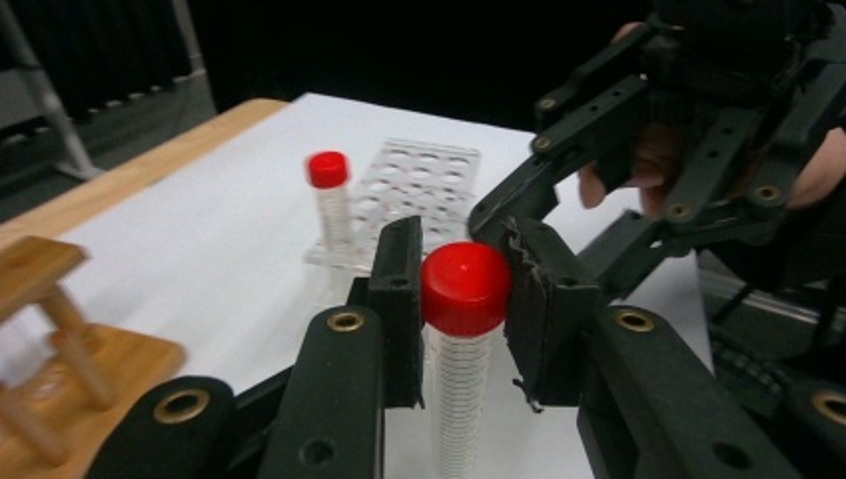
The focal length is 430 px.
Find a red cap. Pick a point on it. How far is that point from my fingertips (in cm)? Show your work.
Where the fingertips would meet: pixel (462, 265), depth ≈ 11.2 cm
Red cap: pixel (328, 162), depth ≈ 21.2 cm
Ahead = object depth − fingertip depth = 21.2 − 11.2 = 10.0 cm
Right of the fingertips ≈ -5.6 cm
Down from the fingertips ≈ -4.4 cm
Distance = √(ahead² + right² + down²) = √(10.0² + (-5.6)² + (-4.4)²) = 12.3 cm
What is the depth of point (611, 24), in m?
0.794
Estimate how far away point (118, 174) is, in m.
0.477
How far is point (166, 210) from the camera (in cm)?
39.3
